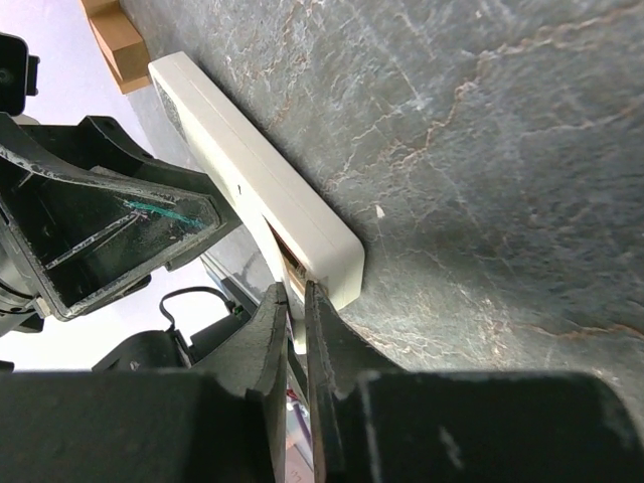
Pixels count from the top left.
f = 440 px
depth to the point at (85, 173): 18 cm.
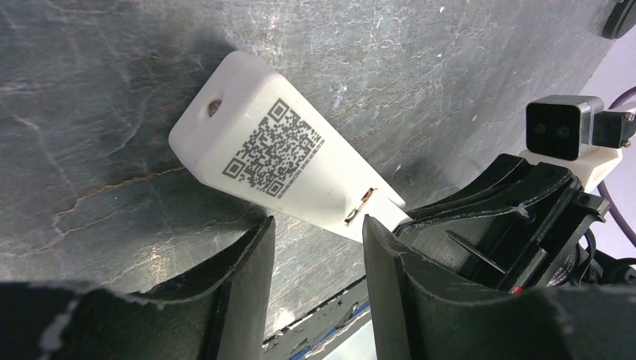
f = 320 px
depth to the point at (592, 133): 22 cm.
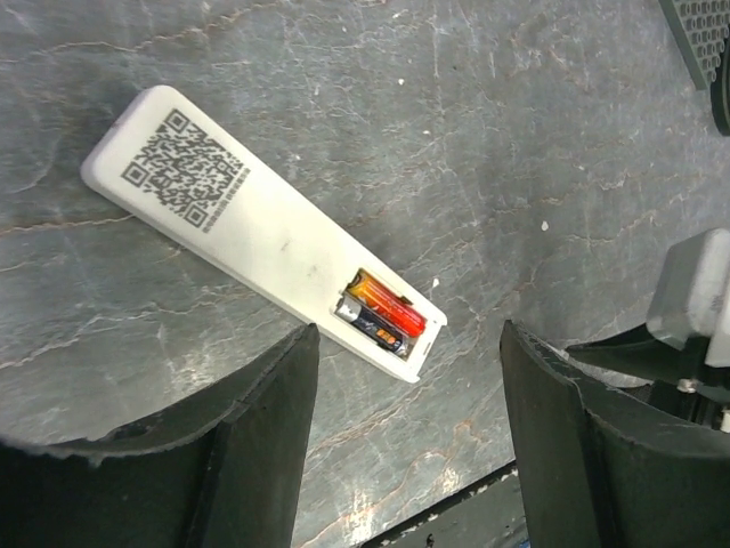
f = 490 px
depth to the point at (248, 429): 9 cm.
